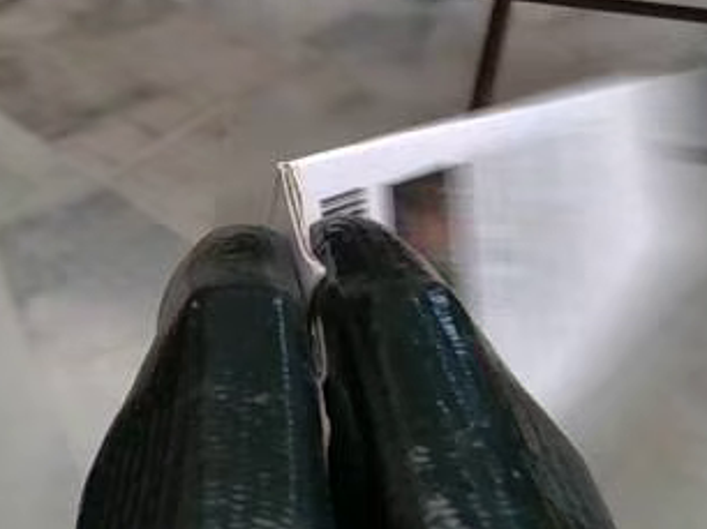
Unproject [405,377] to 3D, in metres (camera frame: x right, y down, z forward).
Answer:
(0.003, 0.008, 0.067)

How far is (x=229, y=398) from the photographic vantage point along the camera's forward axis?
6.3 centimetres

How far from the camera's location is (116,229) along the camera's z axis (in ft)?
3.37

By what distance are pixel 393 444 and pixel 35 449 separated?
2.900ft

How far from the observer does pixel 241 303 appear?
0.231 feet

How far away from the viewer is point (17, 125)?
1107 mm

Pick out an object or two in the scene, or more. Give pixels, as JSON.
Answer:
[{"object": "carton", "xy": [527, 222]}]

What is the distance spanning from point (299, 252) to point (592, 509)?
0.04 m

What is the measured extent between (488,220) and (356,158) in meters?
0.03

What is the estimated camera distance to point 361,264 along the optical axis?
8.3 centimetres

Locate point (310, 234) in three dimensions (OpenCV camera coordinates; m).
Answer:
(-0.005, -0.003, 0.099)

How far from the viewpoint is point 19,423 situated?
889mm

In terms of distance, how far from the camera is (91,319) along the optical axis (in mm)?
959

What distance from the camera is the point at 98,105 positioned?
113.9 centimetres
